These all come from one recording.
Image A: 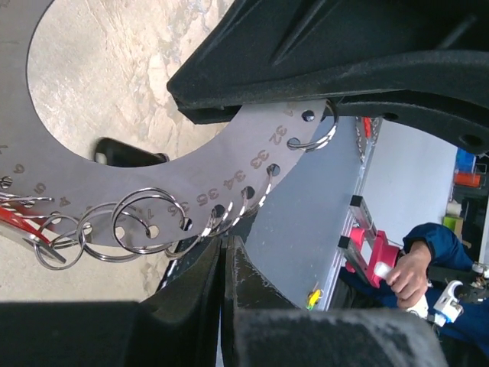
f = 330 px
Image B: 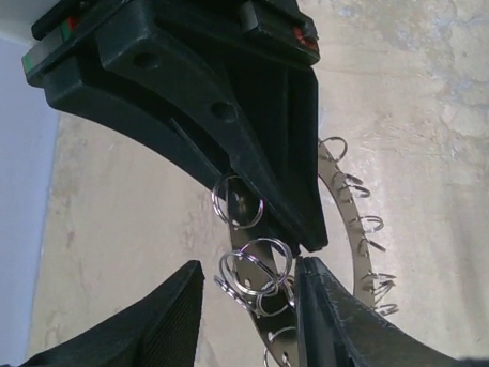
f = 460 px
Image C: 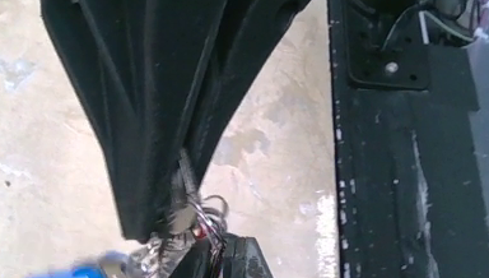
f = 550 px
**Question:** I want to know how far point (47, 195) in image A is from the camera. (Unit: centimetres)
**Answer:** 11.5 cm

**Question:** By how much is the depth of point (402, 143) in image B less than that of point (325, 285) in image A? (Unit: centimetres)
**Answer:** 39.4 cm

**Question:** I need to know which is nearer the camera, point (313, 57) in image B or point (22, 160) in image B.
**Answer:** point (313, 57) in image B

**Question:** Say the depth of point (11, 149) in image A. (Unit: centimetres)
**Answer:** 11.9 cm

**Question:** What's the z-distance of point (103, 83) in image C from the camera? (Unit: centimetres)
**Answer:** 16.5 cm

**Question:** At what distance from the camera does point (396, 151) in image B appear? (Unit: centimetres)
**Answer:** 36.9 cm

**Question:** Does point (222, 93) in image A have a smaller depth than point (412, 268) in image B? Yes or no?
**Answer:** yes

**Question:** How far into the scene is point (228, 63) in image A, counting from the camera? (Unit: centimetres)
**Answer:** 11.2 cm

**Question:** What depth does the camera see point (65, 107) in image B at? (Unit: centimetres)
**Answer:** 15.8 cm

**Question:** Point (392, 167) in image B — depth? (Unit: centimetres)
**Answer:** 36.7 cm

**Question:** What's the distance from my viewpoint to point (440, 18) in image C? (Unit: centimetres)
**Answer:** 47.8 cm

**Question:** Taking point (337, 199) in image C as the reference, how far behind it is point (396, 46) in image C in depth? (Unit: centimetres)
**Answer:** 6.2 cm

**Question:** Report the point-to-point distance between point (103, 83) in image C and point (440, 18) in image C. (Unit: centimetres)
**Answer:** 38.9 cm

